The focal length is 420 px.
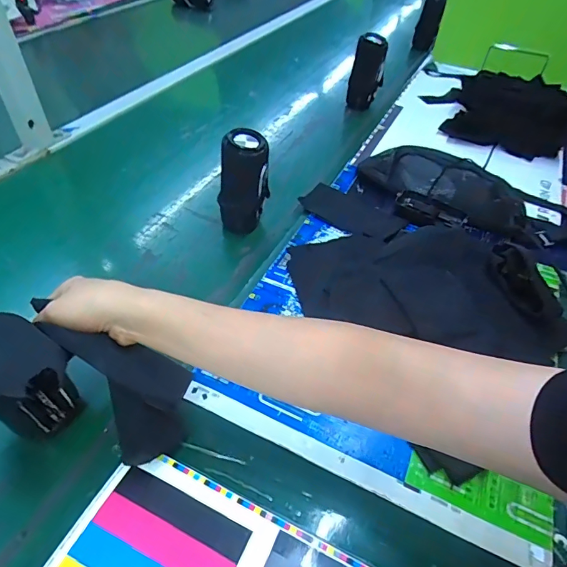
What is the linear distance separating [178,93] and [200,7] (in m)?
0.52

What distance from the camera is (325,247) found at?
1.983 feet

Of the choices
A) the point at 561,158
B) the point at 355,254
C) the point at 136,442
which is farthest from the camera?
the point at 561,158

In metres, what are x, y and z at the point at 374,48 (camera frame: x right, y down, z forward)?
(0.179, -0.461, 0.827)

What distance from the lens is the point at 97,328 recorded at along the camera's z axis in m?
0.36

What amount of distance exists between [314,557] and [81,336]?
266mm

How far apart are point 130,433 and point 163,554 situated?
10.5 centimetres

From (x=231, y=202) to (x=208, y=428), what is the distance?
0.32m

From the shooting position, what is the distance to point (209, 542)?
35.1 cm

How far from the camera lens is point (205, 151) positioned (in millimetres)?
774

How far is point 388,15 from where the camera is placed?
1638mm

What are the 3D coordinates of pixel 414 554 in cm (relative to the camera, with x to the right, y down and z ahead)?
(11.0, 22.7, 35.3)

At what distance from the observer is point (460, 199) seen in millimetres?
645

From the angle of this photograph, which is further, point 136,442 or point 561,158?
point 561,158

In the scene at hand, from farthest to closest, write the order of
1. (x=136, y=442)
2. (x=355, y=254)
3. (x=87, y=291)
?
(x=355, y=254) → (x=136, y=442) → (x=87, y=291)

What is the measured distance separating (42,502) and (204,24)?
145.2 cm

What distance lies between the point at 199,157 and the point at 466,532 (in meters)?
0.69

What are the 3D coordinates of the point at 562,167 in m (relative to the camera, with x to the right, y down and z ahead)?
(0.510, -0.213, 0.773)

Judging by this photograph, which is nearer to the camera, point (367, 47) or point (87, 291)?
point (87, 291)

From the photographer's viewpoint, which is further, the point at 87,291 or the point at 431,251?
the point at 431,251

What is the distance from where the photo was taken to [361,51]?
83.2 centimetres

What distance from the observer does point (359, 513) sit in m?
0.37

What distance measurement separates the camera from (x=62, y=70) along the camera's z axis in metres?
1.23
